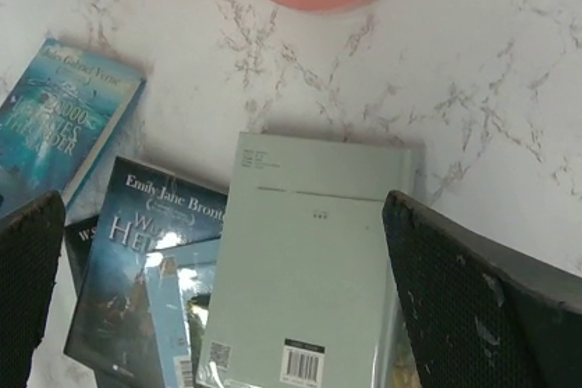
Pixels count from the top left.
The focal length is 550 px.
<question>Camera's view: is leftward or rightward the way to push the dark blue book @ (153, 210) so it ends up touching the grey book @ (302, 326)?</question>
<answer>rightward</answer>
<question>A point one quarter of the way from the grey book @ (302, 326) toward the dark blue book @ (153, 210) lies on which side of the grey book @ (302, 326), right or left?</question>
<answer>left</answer>
